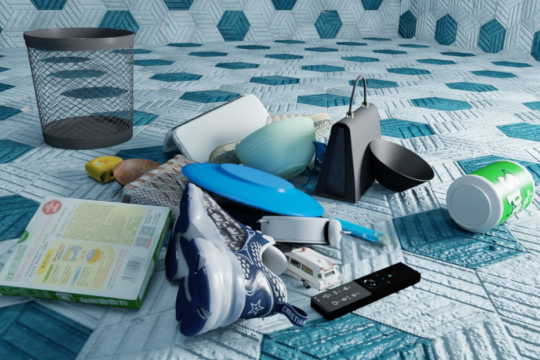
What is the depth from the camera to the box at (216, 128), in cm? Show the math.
Edge pixels: (164, 150), (262, 104)
True size across the view ≈ 22.2 cm
Size in the image = sqrt((262 - 164)^2 + (150 - 104)^2) = 108 px
Focal length ≈ 530 px
Distance = focal length * true size / size in the image = 530 * 22.2 / 108 = 108.9 cm
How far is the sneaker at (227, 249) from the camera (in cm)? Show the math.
Edge pixels: (193, 183), (193, 336)
True size across the view ≈ 18.3 cm
Size in the image = 336 - 183 = 153 px
Distance = focal length * true size / size in the image = 530 * 18.3 / 153 = 63.4 cm
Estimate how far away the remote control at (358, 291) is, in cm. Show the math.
Edge pixels: (316, 310), (414, 269)
True size across the view ≈ 12.6 cm
Size in the image = sqrt((414 - 316)^2 + (310 - 269)^2) = 106 px
Distance = focal length * true size / size in the image = 530 * 12.6 / 106 = 63.0 cm
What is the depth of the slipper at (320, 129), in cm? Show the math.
Edge pixels: (208, 157), (331, 118)
True size across the view ≈ 25.0 cm
Size in the image = sqrt((331 - 208)^2 + (157 - 118)^2) = 129 px
Distance = focal length * true size / size in the image = 530 * 25.0 / 129 = 102.7 cm
